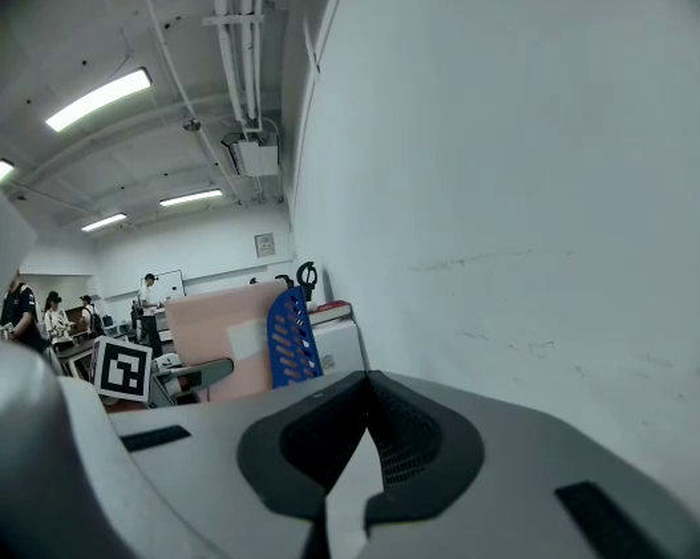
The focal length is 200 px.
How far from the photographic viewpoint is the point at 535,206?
159 mm

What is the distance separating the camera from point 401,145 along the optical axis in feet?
1.186

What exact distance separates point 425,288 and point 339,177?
0.638 metres

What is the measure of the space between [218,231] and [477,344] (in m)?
6.012

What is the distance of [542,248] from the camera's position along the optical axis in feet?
0.533

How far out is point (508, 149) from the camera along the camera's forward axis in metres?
0.169

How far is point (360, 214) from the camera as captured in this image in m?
0.645

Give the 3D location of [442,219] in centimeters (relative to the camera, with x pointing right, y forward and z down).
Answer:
(15.5, 30.6, -10.0)

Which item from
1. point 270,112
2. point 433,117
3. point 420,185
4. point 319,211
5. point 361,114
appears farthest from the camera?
point 270,112

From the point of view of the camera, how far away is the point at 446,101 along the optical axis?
22.5 centimetres

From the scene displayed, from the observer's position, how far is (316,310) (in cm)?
95.2

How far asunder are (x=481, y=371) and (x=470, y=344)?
1.89 inches

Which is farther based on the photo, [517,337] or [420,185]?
[420,185]

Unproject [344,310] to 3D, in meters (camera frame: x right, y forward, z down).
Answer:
(-0.026, 0.951, 0.146)

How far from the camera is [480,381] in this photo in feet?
0.909

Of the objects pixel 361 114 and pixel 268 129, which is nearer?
pixel 361 114

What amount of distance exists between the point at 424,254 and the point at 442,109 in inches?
10.22

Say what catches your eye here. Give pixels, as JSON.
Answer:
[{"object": "folder", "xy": [215, 340]}]
